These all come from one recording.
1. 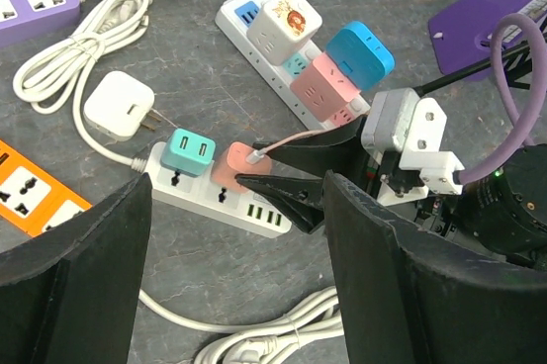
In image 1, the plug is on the left.
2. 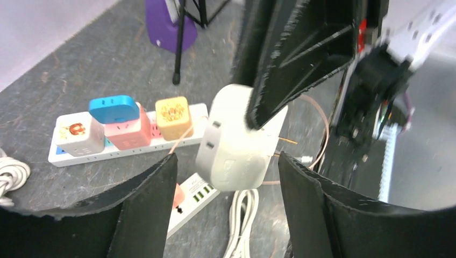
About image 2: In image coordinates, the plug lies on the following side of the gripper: left.
